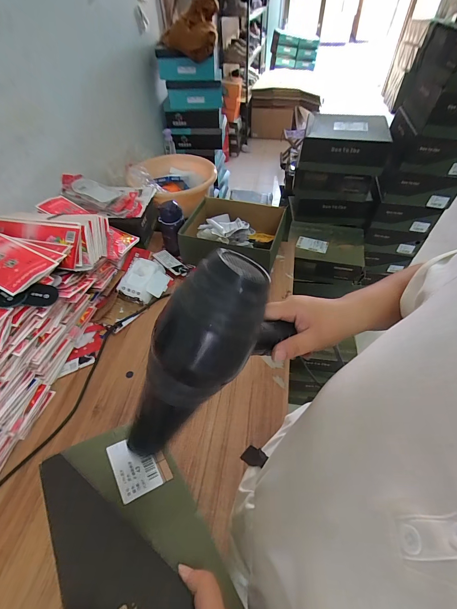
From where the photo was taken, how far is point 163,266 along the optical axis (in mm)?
958

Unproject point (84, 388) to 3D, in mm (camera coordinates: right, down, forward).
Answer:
(-376, 220, 732)

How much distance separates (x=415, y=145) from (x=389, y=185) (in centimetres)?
16.3

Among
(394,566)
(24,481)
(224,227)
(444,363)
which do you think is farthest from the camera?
(224,227)

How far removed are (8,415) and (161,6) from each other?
210.6cm

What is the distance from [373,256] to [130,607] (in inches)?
57.33

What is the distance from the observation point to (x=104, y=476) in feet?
1.000

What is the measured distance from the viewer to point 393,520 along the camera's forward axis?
0.160 meters

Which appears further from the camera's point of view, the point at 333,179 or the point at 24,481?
the point at 333,179

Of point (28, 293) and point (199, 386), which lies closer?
point (199, 386)

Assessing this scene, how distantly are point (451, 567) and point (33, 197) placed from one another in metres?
1.218

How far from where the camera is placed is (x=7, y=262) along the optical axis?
63.9 centimetres

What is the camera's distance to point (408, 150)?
100.8cm

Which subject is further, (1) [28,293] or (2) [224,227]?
(2) [224,227]

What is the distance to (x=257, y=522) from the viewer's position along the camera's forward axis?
0.999ft

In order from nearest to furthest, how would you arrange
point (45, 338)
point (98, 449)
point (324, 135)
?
point (98, 449) → point (45, 338) → point (324, 135)

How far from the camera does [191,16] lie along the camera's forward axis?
1.432m

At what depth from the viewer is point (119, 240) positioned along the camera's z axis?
0.918 m

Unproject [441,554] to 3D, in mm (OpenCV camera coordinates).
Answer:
(103, 121, 136)

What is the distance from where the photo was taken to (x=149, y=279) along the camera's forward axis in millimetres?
877

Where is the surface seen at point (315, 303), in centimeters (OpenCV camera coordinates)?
(9.8, -0.1, 31.4)

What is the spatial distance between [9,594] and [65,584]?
1.470ft

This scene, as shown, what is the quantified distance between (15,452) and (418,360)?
79.8 cm
